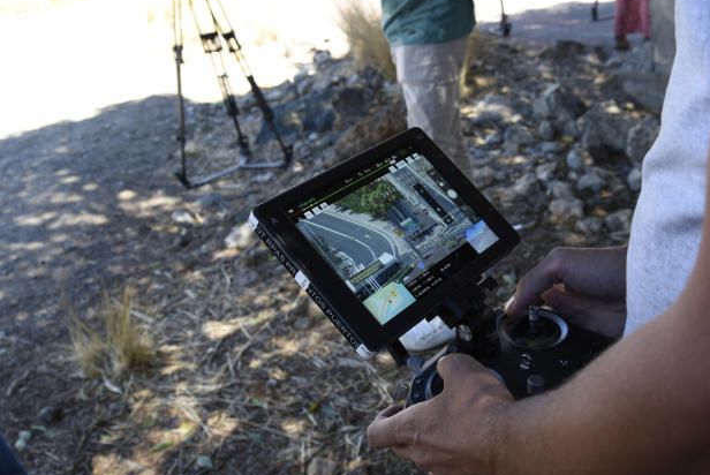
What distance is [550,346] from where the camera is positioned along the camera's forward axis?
0.96 m

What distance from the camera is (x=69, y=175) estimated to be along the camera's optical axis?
21.4 ft

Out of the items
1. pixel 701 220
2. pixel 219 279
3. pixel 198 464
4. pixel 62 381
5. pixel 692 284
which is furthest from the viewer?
pixel 219 279

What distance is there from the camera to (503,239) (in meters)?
1.18

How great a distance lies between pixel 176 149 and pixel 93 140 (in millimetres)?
1206

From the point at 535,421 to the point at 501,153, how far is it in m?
4.47

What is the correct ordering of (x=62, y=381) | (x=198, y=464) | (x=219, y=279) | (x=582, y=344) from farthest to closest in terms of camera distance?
(x=219, y=279), (x=62, y=381), (x=198, y=464), (x=582, y=344)

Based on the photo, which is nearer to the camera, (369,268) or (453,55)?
(369,268)

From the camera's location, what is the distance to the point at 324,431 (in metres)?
2.89

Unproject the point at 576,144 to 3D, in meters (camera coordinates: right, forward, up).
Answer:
(1.48, 4.84, 0.62)

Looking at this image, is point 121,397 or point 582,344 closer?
point 582,344

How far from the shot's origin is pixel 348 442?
2.81 metres

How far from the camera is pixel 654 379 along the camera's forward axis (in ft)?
1.66

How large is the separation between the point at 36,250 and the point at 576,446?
5151 millimetres

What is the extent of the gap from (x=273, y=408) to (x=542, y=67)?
491 centimetres

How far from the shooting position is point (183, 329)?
150 inches

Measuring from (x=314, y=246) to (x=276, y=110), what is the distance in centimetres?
607

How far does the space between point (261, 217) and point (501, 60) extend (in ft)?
21.3

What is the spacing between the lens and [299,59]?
30.1 ft

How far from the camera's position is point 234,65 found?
9782 mm

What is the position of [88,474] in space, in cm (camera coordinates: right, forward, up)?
(-102, 293, -91)

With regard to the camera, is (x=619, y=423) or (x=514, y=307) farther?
(x=514, y=307)

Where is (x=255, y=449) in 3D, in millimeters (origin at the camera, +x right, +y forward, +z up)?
(-381, 2887, -816)
